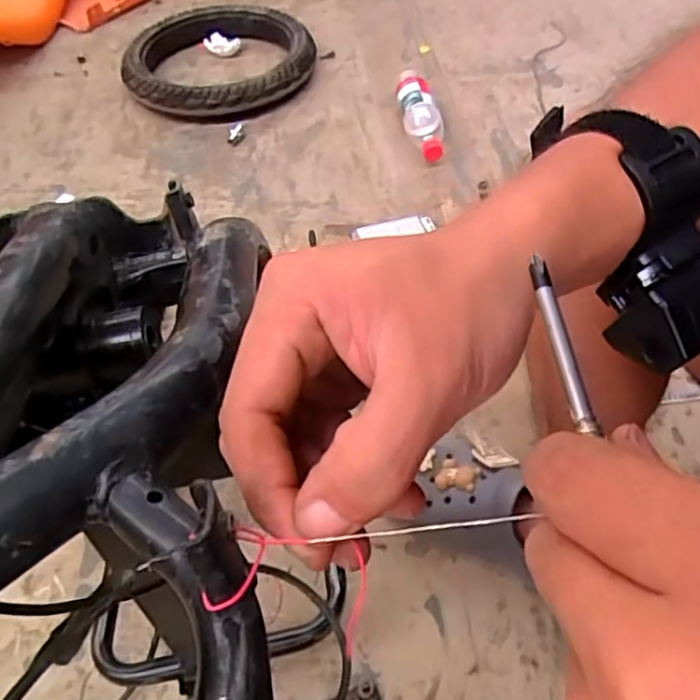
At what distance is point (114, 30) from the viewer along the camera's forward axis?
1.341m

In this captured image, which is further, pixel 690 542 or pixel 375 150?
pixel 375 150

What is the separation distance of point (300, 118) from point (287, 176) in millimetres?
168

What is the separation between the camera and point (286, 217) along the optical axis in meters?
0.974

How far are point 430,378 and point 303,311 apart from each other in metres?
0.040

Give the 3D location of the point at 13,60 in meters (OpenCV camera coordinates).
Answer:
(-0.653, -0.564, 1.225)

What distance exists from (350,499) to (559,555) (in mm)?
54

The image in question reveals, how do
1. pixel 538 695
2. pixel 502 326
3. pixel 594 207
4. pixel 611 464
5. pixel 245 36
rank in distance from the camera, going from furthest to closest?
pixel 245 36, pixel 538 695, pixel 594 207, pixel 502 326, pixel 611 464

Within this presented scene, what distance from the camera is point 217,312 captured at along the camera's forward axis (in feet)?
0.789

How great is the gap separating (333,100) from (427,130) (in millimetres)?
207

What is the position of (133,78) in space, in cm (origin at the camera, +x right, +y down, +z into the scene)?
(-38.2, -47.9, 111.3)

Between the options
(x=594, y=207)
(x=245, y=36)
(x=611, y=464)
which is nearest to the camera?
(x=611, y=464)

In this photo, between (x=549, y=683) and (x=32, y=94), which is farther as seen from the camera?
(x=32, y=94)

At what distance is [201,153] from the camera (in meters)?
1.089

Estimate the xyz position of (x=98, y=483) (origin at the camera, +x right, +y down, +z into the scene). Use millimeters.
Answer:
(-73, 38, 189)

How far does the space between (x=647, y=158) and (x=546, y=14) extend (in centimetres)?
129.1

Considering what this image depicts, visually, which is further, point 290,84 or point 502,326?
point 290,84

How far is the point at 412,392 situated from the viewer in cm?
16.8

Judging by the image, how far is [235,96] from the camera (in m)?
1.080

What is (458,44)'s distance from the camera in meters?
1.260

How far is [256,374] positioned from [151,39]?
1260 millimetres

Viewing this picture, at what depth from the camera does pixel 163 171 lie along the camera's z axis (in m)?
1.071

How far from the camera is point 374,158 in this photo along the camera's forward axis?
3.461 feet
